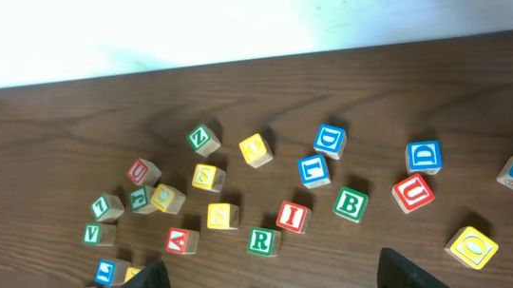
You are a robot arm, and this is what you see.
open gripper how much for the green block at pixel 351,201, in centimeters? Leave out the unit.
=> 3.0
